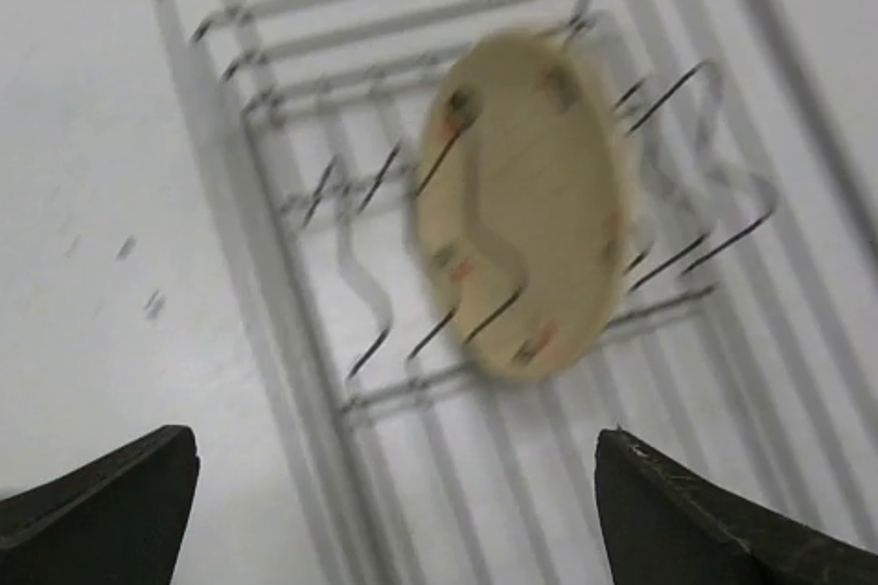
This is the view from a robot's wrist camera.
(1) Do we move right or left to line up with the dish rack at (313, 32)?
Solution: Should be left.
(2) Camera distance of the dish rack at (313, 32)?
Solution: The depth is 0.416 meters.
